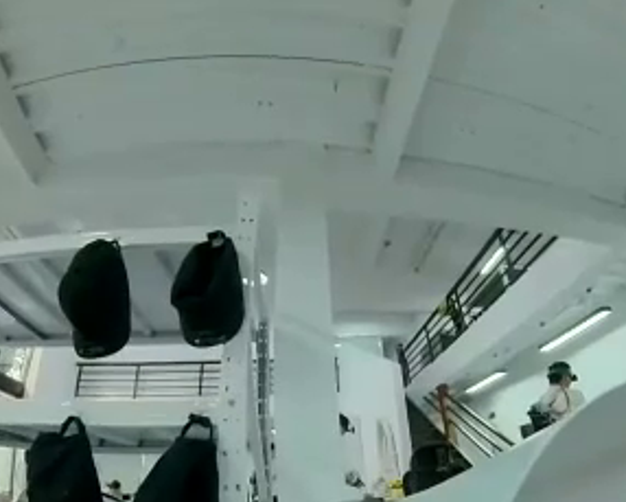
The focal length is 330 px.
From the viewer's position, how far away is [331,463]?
0.900 metres

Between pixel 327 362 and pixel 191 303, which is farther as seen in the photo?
pixel 327 362

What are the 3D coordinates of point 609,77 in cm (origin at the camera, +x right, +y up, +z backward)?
(141.6, 100.6, -127.8)

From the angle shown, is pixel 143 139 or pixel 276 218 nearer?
pixel 276 218

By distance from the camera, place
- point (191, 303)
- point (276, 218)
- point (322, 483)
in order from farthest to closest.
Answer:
point (276, 218) > point (322, 483) > point (191, 303)

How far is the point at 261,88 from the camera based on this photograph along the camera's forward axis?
62.14 inches

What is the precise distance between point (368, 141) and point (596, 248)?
207.6 centimetres

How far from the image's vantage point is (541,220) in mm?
1796

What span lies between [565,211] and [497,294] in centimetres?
240.4

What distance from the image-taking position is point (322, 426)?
97.3 centimetres

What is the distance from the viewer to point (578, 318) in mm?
3247

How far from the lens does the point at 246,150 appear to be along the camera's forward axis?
1.771 m

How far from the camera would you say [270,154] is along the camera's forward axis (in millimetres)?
1761

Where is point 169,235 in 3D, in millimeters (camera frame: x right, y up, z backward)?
(-338, 45, -799)

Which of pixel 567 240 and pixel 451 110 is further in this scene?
pixel 567 240

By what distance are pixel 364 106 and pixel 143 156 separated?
1.127 metres

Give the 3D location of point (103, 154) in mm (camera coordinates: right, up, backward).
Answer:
(-1114, 551, -1745)

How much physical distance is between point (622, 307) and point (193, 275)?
4.265 m

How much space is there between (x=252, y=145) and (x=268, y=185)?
0.905ft

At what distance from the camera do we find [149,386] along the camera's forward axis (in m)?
5.892

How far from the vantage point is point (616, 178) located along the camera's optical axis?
1758 millimetres

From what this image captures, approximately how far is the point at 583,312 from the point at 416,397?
3.220 metres

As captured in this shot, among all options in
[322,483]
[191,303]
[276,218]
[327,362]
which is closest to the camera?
[191,303]
